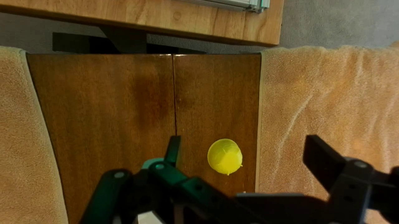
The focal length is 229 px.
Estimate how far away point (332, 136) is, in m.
0.426
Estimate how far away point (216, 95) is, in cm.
38.5
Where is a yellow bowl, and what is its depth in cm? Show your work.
Location: (225, 156)
Endpoints: (216, 140), (233, 172)
Size in the image = √((233 - 216)² + (172 - 140)²) = 36 px
Actual size ≈ 5.9 cm
Distance from the camera = focal length × actual size / size in the image = 229 × 5.9 / 36 = 37.5 cm
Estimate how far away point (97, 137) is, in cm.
36.0
